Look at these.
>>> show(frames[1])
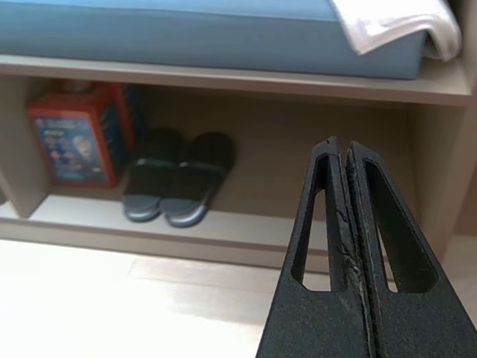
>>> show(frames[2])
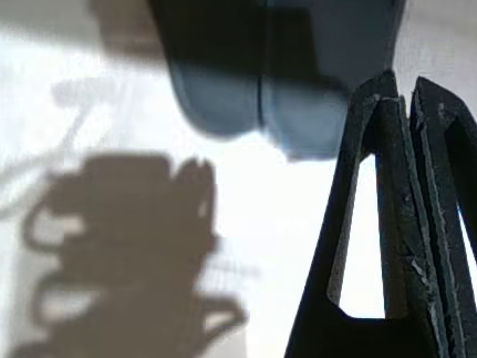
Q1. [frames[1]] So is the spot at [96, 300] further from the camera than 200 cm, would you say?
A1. no

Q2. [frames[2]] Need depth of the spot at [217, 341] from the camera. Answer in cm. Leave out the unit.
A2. 51.1

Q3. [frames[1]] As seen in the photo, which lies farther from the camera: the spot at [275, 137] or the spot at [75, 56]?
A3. spot at [275, 137]

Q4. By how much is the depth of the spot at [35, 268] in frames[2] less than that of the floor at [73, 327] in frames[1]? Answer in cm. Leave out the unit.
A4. 35.4

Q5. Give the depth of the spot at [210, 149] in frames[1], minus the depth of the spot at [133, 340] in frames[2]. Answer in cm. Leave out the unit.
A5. 51.8

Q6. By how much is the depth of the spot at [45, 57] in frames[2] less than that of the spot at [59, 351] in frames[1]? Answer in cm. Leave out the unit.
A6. 34.4

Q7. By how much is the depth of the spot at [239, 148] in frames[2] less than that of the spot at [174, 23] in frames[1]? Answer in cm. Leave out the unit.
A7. 13.9

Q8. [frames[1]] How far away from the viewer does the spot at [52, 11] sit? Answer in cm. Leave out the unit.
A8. 66.1

